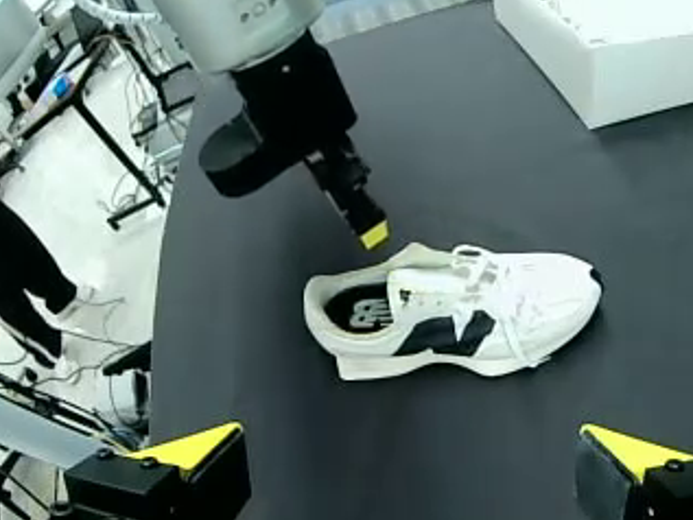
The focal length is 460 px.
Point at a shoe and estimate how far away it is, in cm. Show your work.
Pixel: (475, 309)
Endpoints: (304, 314), (597, 304)
Span in the image = sqrt((597 - 304)^2 + (314 - 304)^2) = 293 px
True span: about 27.8 cm
Distance = focal length * true span / span in the image = 460 * 27.8 / 293 = 43.6 cm
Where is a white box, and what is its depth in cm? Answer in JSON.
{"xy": [635, 40], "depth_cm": 47.5}
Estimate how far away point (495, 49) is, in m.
0.748
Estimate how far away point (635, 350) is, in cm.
42.5
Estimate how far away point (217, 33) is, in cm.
21.9
